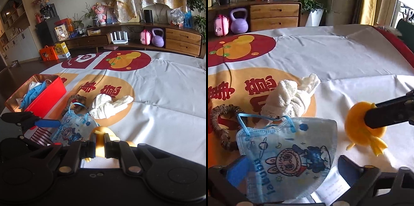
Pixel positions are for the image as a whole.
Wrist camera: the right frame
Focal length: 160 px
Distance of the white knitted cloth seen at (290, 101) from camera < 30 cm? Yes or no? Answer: yes
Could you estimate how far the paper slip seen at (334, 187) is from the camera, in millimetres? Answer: 154 mm
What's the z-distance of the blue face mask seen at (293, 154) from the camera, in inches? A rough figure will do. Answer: 6 in
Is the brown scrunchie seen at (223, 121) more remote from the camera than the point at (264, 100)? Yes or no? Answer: no
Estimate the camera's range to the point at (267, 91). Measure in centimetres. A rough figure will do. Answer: 28 cm
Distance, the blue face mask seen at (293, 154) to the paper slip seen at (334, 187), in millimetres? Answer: 57 mm
